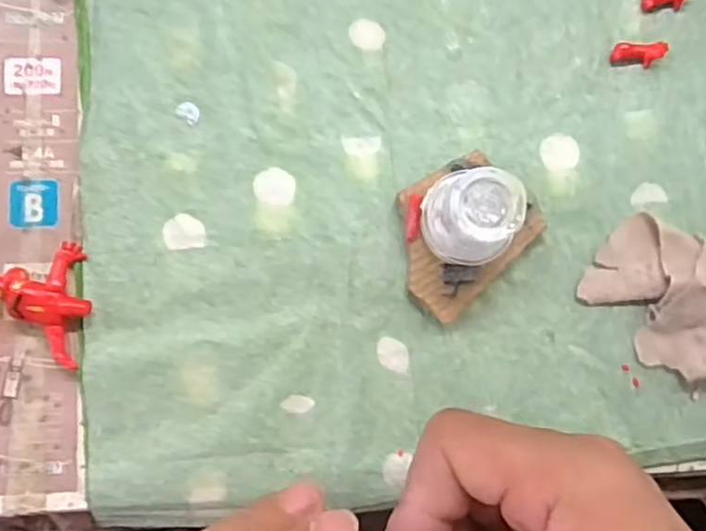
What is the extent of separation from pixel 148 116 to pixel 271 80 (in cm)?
5.5

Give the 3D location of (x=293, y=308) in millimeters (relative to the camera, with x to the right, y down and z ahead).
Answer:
(-25, 18, 278)

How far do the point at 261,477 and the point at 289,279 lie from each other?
83 millimetres

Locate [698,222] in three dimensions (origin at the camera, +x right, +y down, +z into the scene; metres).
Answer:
(0.155, -0.019, 0.283)

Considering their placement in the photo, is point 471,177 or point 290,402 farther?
point 290,402

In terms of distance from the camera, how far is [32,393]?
275 mm

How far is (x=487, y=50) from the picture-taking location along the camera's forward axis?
28.7 centimetres

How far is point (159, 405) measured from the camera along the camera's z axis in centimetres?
27.4

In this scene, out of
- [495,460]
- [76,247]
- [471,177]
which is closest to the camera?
[495,460]

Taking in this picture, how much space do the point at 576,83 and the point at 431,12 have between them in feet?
0.24

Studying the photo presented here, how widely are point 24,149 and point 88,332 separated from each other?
83 millimetres

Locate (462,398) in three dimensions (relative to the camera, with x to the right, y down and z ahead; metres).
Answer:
(0.047, 0.056, 0.276)

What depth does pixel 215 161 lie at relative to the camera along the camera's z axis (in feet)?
0.92

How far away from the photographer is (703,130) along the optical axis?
28.6 cm

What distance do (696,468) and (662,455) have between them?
0.02 metres

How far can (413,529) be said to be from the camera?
0.20 meters

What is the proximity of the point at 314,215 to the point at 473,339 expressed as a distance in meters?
0.09

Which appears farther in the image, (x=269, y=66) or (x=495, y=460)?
(x=269, y=66)

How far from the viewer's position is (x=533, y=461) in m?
0.18

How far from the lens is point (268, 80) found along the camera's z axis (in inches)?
11.21

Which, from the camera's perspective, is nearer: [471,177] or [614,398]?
[471,177]

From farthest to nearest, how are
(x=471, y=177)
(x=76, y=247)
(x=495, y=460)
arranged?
(x=76, y=247) → (x=471, y=177) → (x=495, y=460)

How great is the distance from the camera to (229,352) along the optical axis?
274 mm
